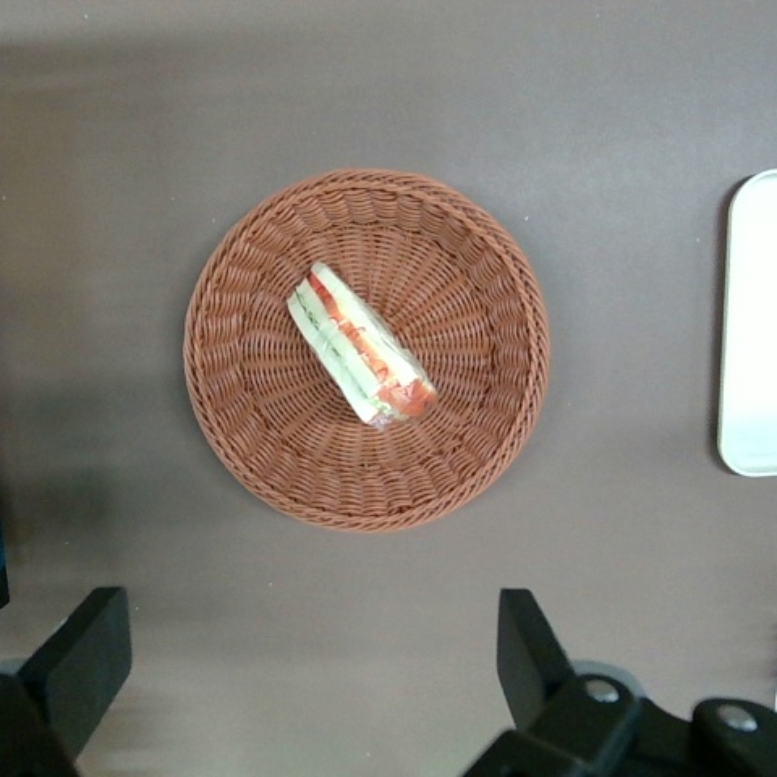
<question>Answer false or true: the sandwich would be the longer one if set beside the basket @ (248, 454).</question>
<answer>false</answer>
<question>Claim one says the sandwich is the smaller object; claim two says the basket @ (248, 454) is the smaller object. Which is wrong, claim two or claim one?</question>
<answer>claim two</answer>
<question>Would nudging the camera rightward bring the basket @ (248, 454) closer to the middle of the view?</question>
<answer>no</answer>
